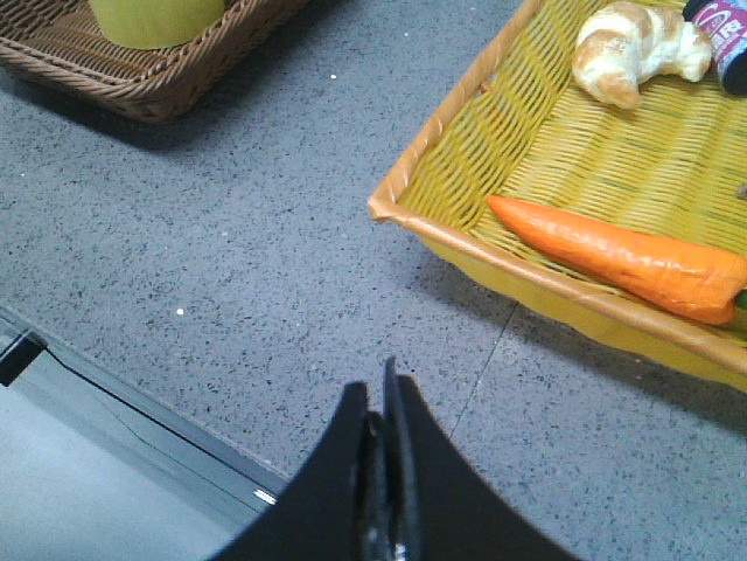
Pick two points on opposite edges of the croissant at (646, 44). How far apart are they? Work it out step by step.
Physical size ≈ 9.3 cm
Opposite edges: (575, 75), (694, 25)
Size in pixels = √((694 - 575)² + (75 - 25)²) = 129 px
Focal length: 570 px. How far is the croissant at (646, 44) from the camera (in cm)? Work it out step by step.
Depth = focal length × physical size / size in pixels = 570 × 9.3 / 129 = 41.1 cm
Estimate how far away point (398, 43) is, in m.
0.506
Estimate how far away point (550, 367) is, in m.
0.323
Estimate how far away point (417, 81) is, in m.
0.474
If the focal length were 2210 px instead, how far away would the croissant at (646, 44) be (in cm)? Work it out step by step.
Depth = focal length × physical size / size in pixels = 2210 × 9.3 / 129 = 159.3 cm
